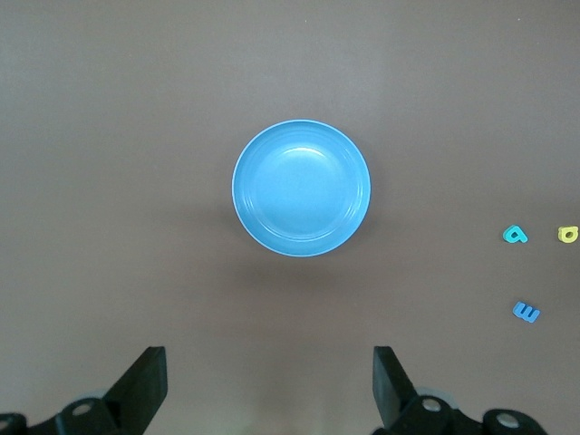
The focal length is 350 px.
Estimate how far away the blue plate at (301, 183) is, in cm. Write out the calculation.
Physical size: about 19.6 cm
Edge pixels: (232, 188), (370, 188)
Apparent size = 370 - 232 = 138 px
Distance = focal length * physical size / apparent size = 350 * 19.6 / 138 = 49.7 cm
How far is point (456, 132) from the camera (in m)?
0.50
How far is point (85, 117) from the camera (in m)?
0.51
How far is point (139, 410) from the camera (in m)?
0.12
